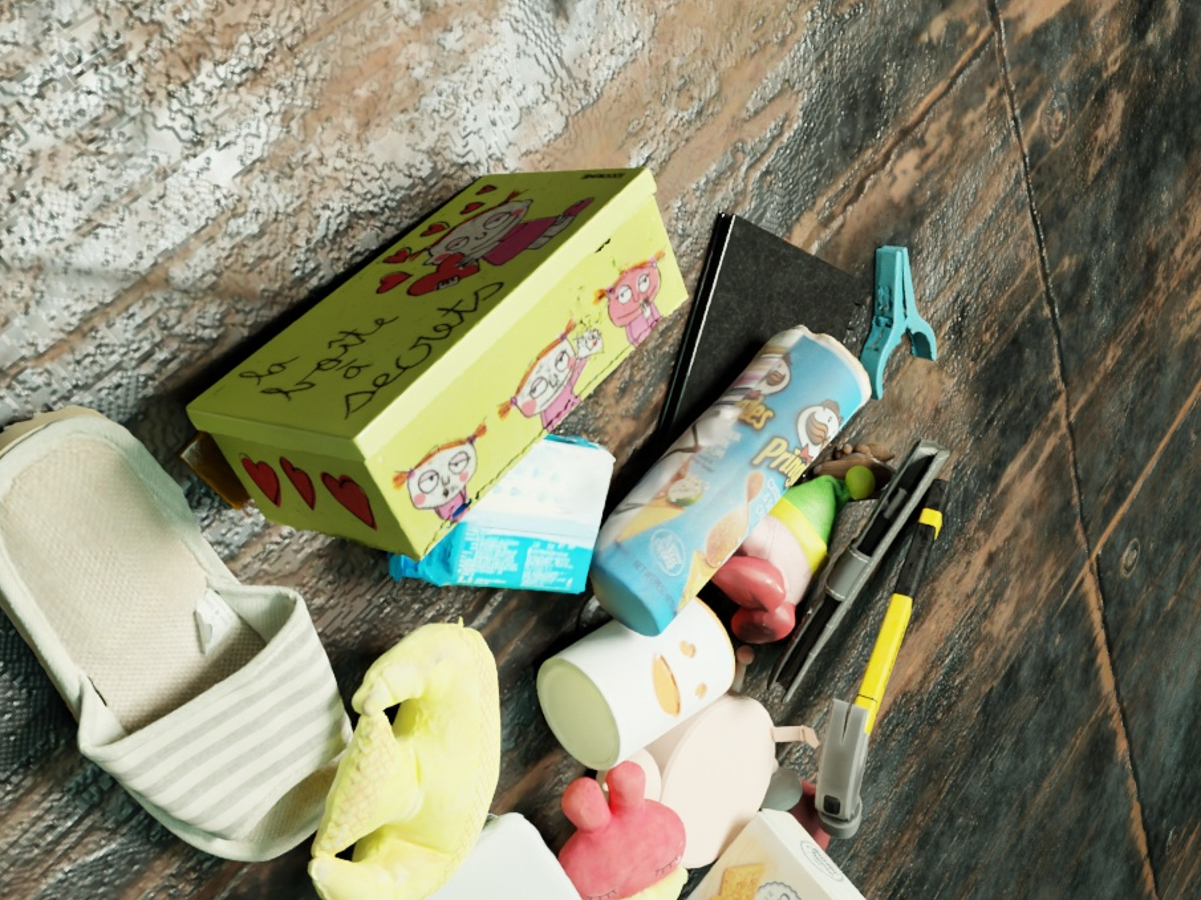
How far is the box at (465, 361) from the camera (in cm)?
58.7
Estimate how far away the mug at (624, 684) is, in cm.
80.0
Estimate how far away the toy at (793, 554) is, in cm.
86.8
